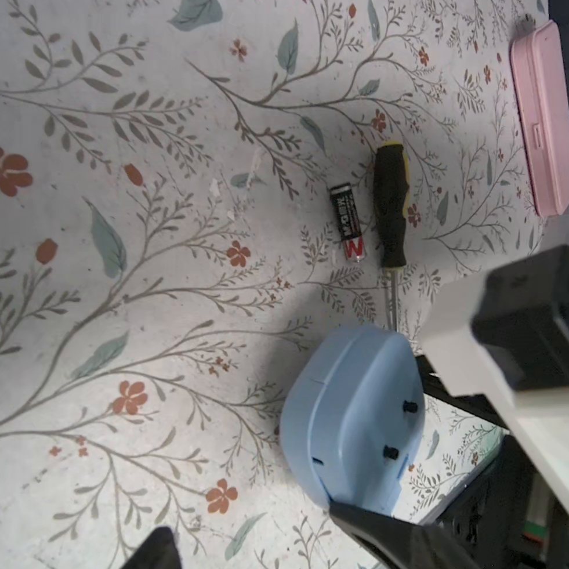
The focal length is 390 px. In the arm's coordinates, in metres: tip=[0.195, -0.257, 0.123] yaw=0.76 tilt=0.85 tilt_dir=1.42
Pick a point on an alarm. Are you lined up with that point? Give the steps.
Alarm: at (351, 416)
Where the gripper would land if it went straight down: (132, 448)
Gap right in the picture: about 0.078 m
Gap up in the picture: about 0.010 m
Picture right, in the arm's axes = (cos(yaw), sin(yaw)) = (cos(0.76), sin(0.76)) = (0.725, 0.689)
Picture up, in the arm's axes = (-sin(yaw), cos(yaw)) = (-0.689, 0.725)
Move = gap right * picture right + gap up * picture up = 0.078 * (0.725, 0.689) + 0.010 * (-0.689, 0.725) = (0.050, 0.061) m
Goal = tip + move = (0.195, -0.257) + (0.050, 0.061) = (0.245, -0.196) m
Length of the move = sqrt(0.050^2 + 0.061^2) = 0.079 m
Lined up (within 0.02 m)? 0.079 >= 0.02, so no
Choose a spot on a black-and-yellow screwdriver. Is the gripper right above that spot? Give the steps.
Black-and-yellow screwdriver: at (390, 209)
Where the gripper would land if it went straight down: (132, 448)
Gap right in the picture: about 0.170 m
Gap up in the picture: about 0.127 m
Picture right, in the arm's axes = (cos(yaw), sin(yaw)) = (cos(0.76), sin(0.76)) = (0.725, 0.689)
Picture up, in the arm's axes = (-sin(yaw), cos(yaw)) = (-0.689, 0.725)
Move = gap right * picture right + gap up * picture up = 0.170 * (0.725, 0.689) + 0.127 * (-0.689, 0.725) = (0.036, 0.209) m
Goal = tip + move = (0.195, -0.257) + (0.036, 0.209) = (0.231, -0.048) m
Length of the move = sqrt(0.036^2 + 0.209^2) = 0.212 m
Lined up (within 0.02 m)? 0.212 >= 0.02, so no
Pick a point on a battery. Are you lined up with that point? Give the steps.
Battery: at (349, 221)
Where the gripper would land if it went straight down: (132, 448)
Gap right in the picture: about 0.132 m
Gap up in the picture: about 0.114 m
Picture right, in the arm's axes = (cos(yaw), sin(yaw)) = (cos(0.76), sin(0.76)) = (0.725, 0.689)
Picture up, in the arm's axes = (-sin(yaw), cos(yaw)) = (-0.689, 0.725)
Move = gap right * picture right + gap up * picture up = 0.132 * (0.725, 0.689) + 0.114 * (-0.689, 0.725) = (0.017, 0.174) m
Goal = tip + move = (0.195, -0.257) + (0.017, 0.174) = (0.212, -0.083) m
Length of the move = sqrt(0.017^2 + 0.174^2) = 0.175 m
Lined up (within 0.02 m)? 0.175 >= 0.02, so no
